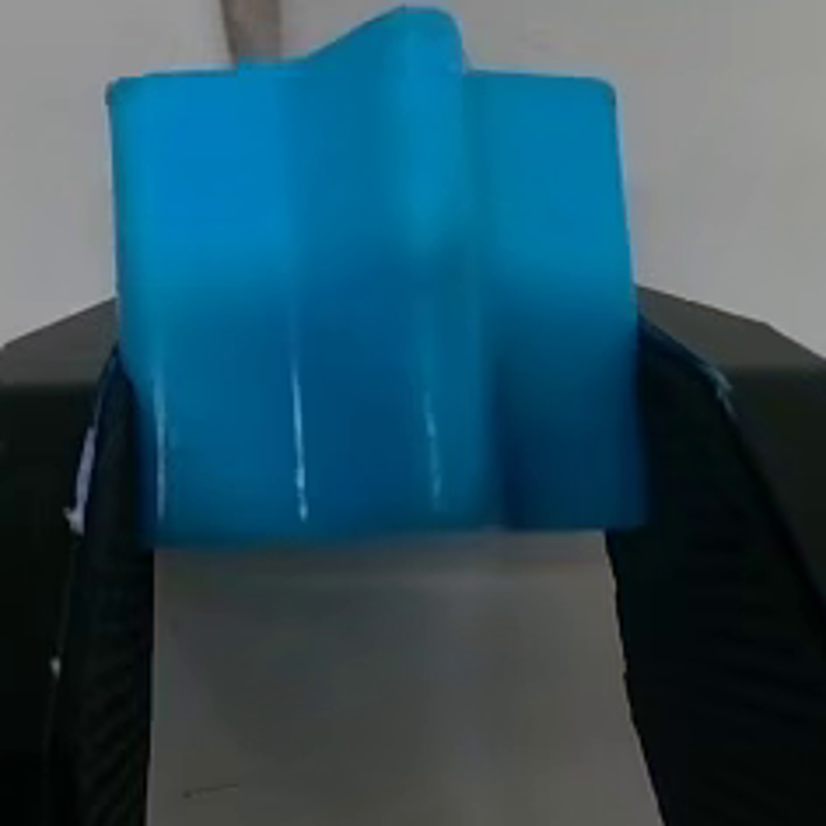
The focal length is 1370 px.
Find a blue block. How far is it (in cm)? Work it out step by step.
Location: (372, 264)
Opposite edges: (117, 286), (631, 263)
Size in the image = sqrt((631 - 117)**2 + (286 - 263)**2) = 515 px
Physical size ~ 3.2 cm
Distance from the camera = focal length * physical size / size in the image = 1370 * 3.2 / 515 = 8.5 cm
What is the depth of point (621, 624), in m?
0.087
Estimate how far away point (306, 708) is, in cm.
9.6
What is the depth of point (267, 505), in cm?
8.1
